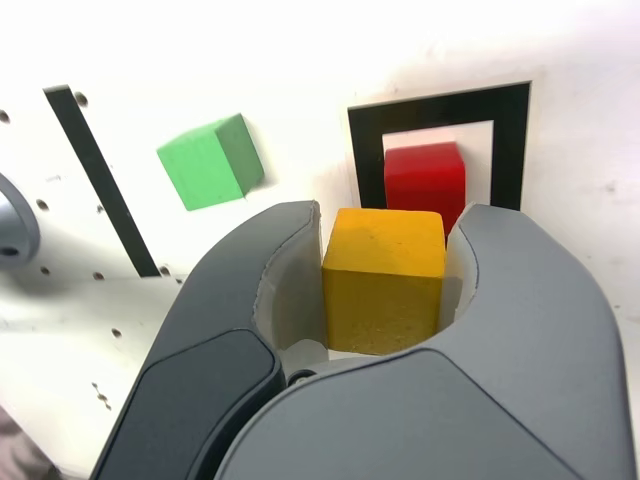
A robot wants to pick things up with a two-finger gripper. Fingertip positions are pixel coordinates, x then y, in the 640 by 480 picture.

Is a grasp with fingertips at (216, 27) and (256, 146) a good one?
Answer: No

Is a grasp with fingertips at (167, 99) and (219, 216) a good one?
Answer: Yes

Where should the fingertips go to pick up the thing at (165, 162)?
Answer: [[163, 139], [278, 164]]

